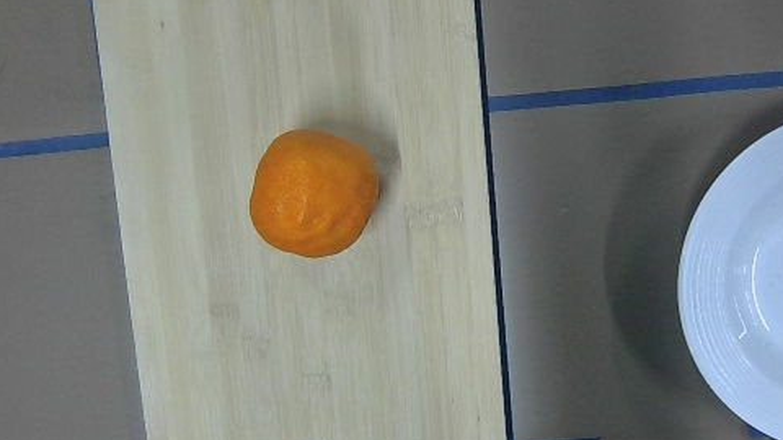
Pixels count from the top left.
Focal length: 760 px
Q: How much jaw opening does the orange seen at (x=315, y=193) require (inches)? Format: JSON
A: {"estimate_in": 2.7}
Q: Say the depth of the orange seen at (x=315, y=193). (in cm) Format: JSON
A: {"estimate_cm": 42.0}
